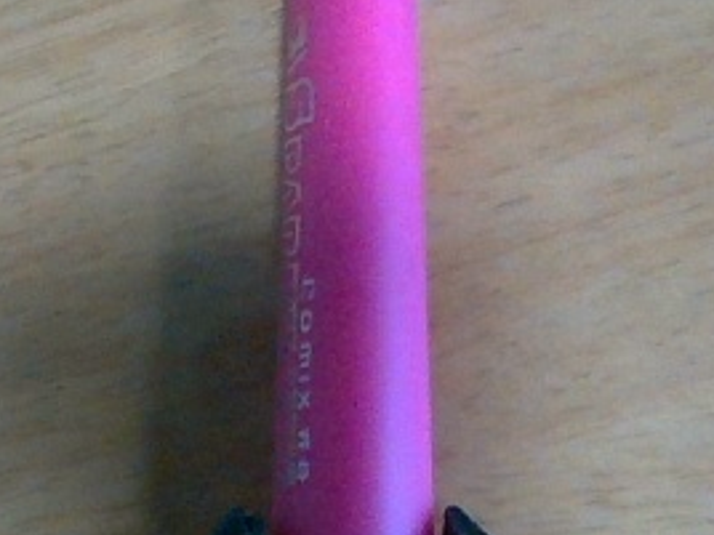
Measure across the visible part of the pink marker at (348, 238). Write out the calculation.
Actual size: about 1.5 cm
Endpoints: (278, 238), (424, 238)
Size in pixels = 424 - 278 = 146 px
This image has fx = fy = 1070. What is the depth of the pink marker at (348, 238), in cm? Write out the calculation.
Distance = focal length * actual size / size in pixels = 1070 * 1.5 / 146 = 11.0 cm
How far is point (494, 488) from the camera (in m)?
0.110
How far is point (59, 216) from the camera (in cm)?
12.9
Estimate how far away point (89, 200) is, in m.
0.129
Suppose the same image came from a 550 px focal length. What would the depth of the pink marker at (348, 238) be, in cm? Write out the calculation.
Distance = focal length * actual size / size in pixels = 550 * 1.5 / 146 = 5.7 cm
